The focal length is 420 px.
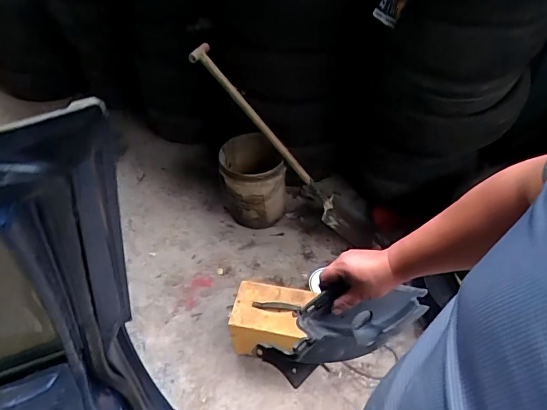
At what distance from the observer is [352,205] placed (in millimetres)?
2059

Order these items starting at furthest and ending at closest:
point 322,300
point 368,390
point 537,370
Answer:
point 368,390 → point 322,300 → point 537,370

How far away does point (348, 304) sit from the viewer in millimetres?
656

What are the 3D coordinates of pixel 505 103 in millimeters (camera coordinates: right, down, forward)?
(1039, -455, 1883)

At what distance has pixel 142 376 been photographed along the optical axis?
81.0 centimetres

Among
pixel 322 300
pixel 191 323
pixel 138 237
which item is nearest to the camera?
pixel 322 300

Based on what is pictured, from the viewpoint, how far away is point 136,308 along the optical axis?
67.15 inches

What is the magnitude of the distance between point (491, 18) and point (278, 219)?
114.2 centimetres

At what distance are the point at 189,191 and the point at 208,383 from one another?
3.026ft

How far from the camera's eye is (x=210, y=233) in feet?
6.581

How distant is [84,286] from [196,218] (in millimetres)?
1646

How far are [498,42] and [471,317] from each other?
1513 mm

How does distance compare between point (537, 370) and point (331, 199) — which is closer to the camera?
point (537, 370)

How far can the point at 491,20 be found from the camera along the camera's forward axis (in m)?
1.419

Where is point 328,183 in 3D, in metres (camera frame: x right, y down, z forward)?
(0.269, -0.107, 2.070)

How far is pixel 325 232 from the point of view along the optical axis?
1.916m

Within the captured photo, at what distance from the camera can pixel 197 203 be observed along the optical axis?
2058 mm

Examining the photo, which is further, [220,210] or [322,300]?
[220,210]

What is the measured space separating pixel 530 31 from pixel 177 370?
1726 mm

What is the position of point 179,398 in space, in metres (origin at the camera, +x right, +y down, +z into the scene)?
(-0.325, 0.665, 1.443)

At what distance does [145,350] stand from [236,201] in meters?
0.701

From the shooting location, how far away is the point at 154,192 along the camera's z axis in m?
2.045
